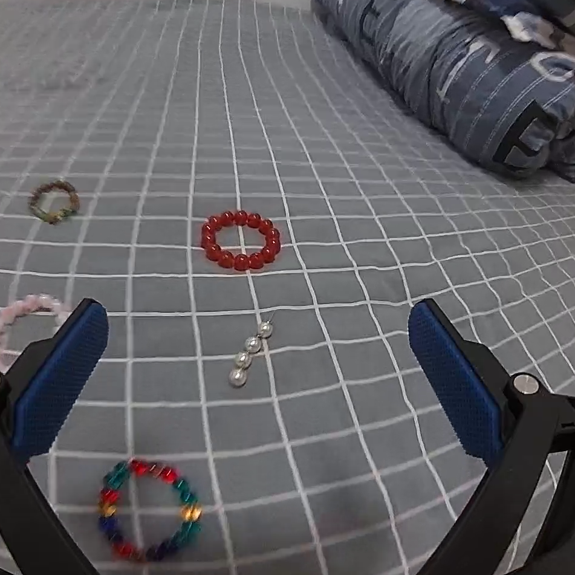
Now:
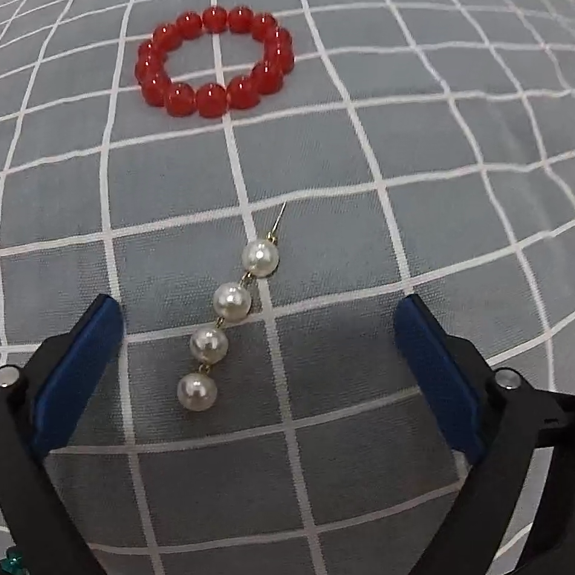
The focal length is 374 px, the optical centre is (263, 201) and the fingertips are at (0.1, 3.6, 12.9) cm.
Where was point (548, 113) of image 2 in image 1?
[416, 275]
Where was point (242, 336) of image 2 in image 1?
[256, 359]
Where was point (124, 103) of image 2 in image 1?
[195, 255]
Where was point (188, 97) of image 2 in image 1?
[231, 259]
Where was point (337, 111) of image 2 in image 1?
[299, 273]
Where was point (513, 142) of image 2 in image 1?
[390, 291]
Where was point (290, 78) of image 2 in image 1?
[278, 255]
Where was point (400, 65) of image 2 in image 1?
[333, 252]
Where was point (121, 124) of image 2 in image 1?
[196, 265]
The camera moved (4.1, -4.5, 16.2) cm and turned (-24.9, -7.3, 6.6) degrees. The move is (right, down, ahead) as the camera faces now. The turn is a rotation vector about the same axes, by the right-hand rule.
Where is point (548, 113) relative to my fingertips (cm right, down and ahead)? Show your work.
Match in image 1: (416, 275)
Lens distortion: too large to triangulate
Estimated depth ≈ 14.7 cm
Right of the camera ≈ 14.7 cm
Down from the camera ≈ -4.6 cm
From the fingertips = (right, down, depth) - fingertips = (14.7, -4.6, 14.7) - (0.1, 3.6, 12.9) = (14.6, -8.2, 1.8) cm
If I closed now, would that point be between the fingertips? no
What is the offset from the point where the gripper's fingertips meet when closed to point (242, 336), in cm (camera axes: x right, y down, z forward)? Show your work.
Match in image 1: (256, 359)
Lens distortion: too large to triangulate
Estimated depth ≈ 10.8 cm
Right of the camera ≈ -0.6 cm
Down from the camera ≈ 4.1 cm
From the fingertips = (right, down, depth) - fingertips = (-0.6, 4.1, 10.8) - (0.1, 3.6, 12.9) = (-0.7, 0.5, -2.1) cm
If I closed now, would that point be between the fingertips? yes
